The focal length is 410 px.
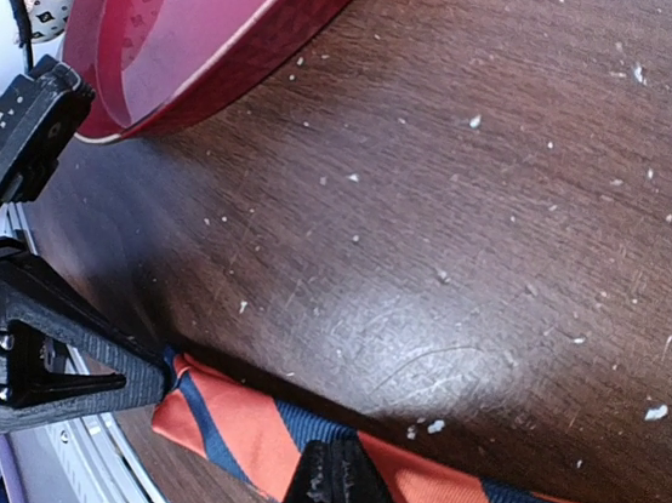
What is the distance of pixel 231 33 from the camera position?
140mm

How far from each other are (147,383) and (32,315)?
0.049 m

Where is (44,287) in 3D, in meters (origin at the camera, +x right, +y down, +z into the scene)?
(-0.108, 0.014, 0.126)

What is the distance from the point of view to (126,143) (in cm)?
19.0

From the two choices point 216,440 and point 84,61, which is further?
point 84,61

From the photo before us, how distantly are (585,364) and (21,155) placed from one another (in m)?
0.170

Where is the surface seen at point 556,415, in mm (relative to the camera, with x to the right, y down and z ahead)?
(46, 35, 74)

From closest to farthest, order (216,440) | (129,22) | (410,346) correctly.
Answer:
(410,346) → (216,440) → (129,22)

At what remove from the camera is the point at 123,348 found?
133mm

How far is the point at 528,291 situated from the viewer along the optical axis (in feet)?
0.262

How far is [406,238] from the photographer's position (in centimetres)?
9.7

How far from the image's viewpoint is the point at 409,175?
97 mm

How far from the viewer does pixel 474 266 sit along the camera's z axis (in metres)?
0.087

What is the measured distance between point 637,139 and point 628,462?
0.066 meters

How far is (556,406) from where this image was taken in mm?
74

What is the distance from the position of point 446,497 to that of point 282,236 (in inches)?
3.28

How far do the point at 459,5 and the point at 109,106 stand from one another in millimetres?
195

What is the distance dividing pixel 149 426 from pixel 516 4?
0.212 metres

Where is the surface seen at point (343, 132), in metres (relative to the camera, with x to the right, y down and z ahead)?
(0.002, -0.032, 0.109)

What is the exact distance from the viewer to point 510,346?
3.20 inches

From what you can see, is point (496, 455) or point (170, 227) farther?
point (170, 227)

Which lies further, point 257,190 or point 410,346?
point 257,190

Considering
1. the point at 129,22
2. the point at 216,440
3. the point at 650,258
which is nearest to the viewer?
the point at 650,258
